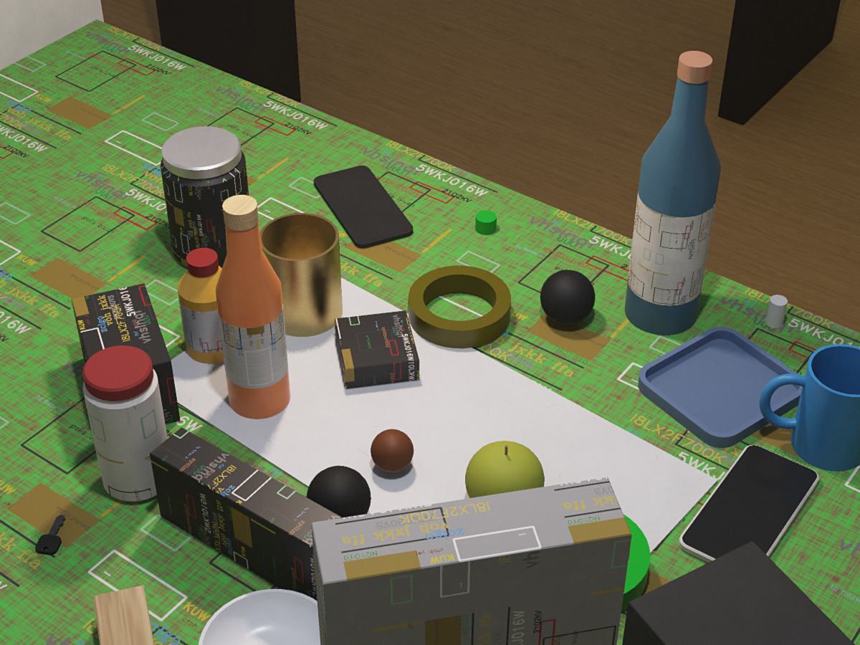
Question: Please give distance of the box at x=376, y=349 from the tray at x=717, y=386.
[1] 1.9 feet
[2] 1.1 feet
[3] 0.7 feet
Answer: [2]

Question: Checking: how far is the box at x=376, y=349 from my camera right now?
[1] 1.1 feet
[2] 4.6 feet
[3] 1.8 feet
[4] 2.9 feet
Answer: [2]

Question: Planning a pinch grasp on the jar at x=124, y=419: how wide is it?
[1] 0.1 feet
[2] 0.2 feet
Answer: [2]

